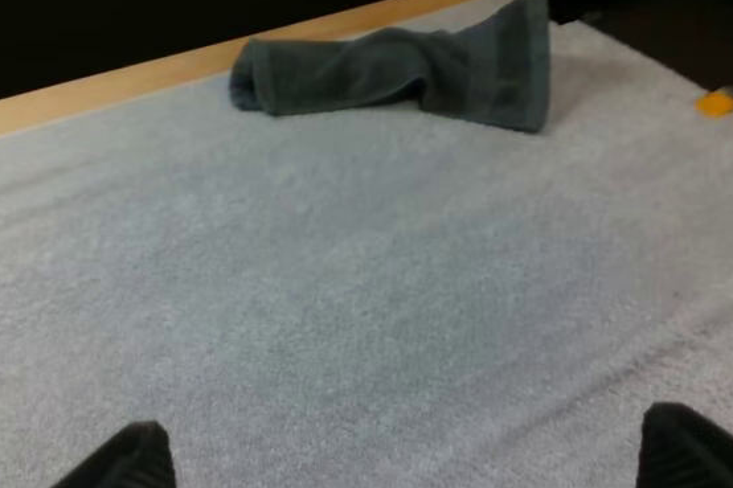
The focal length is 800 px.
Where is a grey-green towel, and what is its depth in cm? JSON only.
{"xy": [482, 73], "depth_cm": 70.2}
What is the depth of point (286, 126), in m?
0.660
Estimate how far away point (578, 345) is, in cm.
49.6
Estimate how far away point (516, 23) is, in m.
0.709
